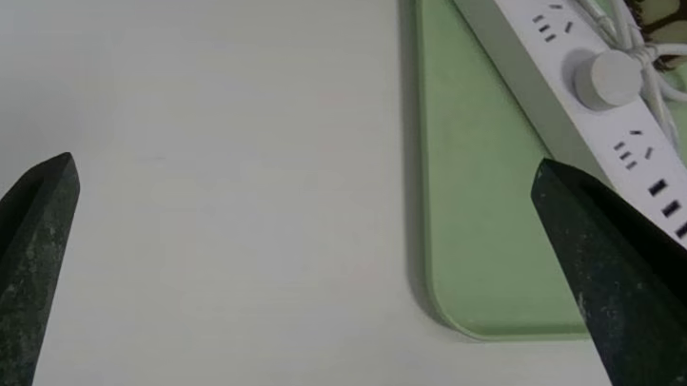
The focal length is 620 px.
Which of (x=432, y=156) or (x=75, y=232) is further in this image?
(x=432, y=156)

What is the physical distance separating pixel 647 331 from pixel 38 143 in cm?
27.9

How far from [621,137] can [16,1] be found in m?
0.33

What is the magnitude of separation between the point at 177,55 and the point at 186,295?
0.13 m

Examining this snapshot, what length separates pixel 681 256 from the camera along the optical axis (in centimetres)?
9.7

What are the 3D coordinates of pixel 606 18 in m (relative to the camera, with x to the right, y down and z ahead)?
(0.146, -0.099, 0.369)

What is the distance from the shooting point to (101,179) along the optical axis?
296 mm

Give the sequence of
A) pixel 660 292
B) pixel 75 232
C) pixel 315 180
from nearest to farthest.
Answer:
pixel 660 292, pixel 75 232, pixel 315 180

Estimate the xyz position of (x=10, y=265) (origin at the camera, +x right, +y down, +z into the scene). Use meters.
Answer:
(-0.049, 0.011, 0.084)

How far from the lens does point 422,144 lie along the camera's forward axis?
0.35 metres

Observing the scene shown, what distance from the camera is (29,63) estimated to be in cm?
29.2

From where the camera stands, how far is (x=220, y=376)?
0.991 ft

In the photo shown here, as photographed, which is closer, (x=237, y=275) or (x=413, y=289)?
(x=237, y=275)

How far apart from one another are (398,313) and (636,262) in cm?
24.9

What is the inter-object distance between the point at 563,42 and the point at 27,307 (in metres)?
0.34

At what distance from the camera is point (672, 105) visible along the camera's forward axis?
0.42 meters

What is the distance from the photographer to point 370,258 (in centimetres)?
33.8

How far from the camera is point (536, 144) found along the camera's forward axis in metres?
0.38

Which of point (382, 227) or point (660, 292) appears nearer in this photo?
point (660, 292)

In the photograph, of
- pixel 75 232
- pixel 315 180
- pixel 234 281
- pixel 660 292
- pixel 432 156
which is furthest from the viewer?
pixel 432 156

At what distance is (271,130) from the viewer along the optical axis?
12.98 inches

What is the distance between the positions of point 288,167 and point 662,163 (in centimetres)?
21.1

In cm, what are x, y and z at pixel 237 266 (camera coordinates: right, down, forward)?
(-5.5, 3.8, 31.3)
